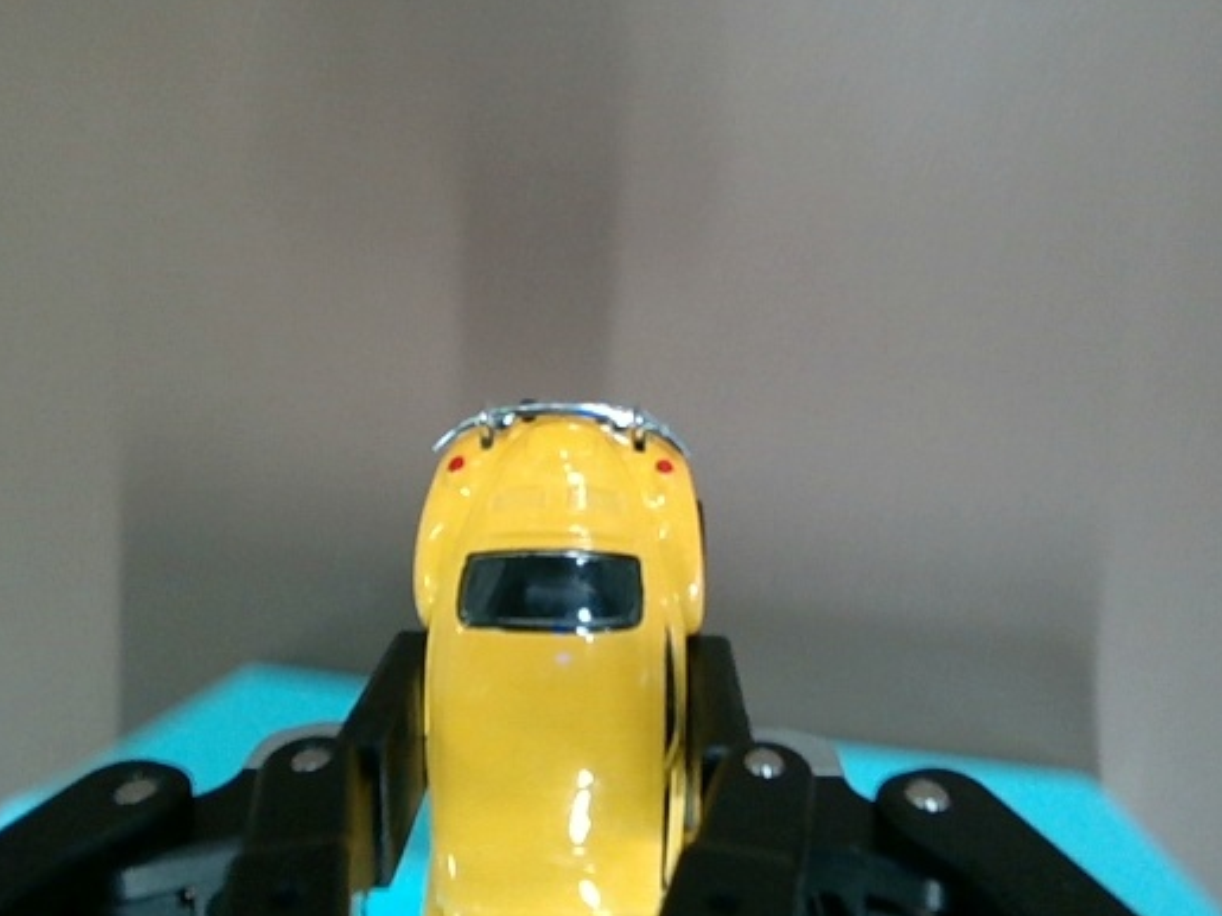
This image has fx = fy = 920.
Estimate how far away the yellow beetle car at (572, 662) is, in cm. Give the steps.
True span: about 3.8 cm
Edges: (428, 662), (684, 662)
Span in pixels = 684 - 428 = 256 px
Depth = focal length * true span / span in pixels = 920 * 3.8 / 256 = 13.7 cm
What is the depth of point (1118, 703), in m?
0.299
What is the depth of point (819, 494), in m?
0.301
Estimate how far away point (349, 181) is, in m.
0.305
